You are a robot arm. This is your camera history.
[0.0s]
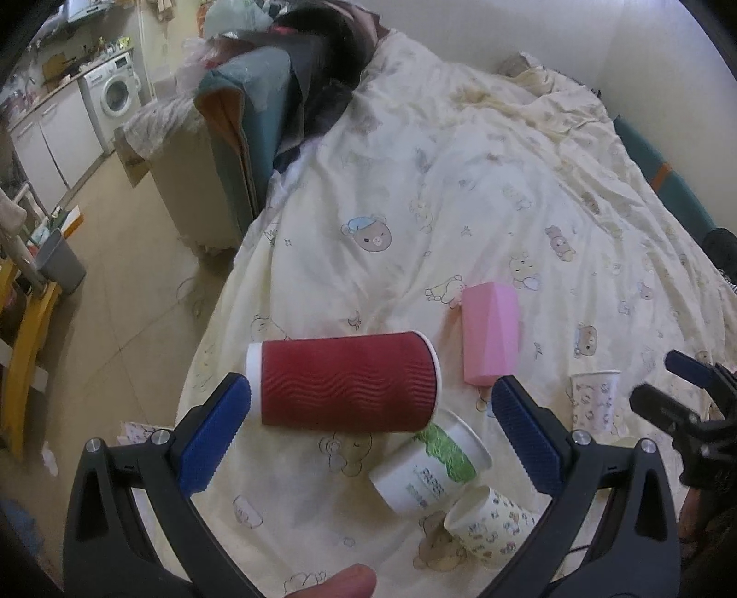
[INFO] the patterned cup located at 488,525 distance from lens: 151 millimetres
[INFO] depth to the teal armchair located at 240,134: 276 millimetres
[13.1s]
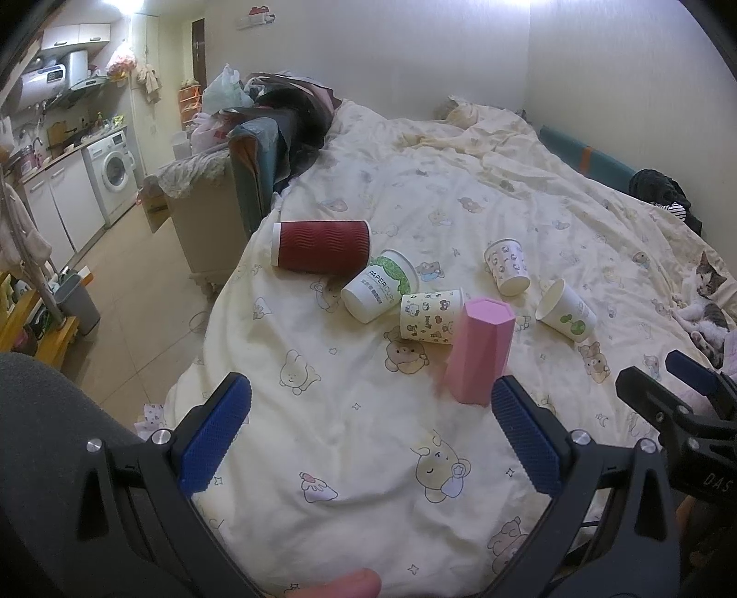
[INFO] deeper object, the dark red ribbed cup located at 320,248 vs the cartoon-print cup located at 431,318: the dark red ribbed cup
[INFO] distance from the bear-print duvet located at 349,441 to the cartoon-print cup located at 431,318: 156 millimetres
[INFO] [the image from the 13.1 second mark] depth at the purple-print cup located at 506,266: 394 millimetres
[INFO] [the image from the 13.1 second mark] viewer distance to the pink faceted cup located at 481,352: 242 millimetres
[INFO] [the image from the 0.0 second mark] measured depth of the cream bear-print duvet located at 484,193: 421 millimetres
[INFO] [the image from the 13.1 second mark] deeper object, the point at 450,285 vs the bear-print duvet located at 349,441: the point at 450,285
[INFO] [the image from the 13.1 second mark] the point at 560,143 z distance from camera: 1143 millimetres
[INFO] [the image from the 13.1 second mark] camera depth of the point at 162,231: 1503 millimetres
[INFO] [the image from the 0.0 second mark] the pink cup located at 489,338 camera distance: 248 millimetres
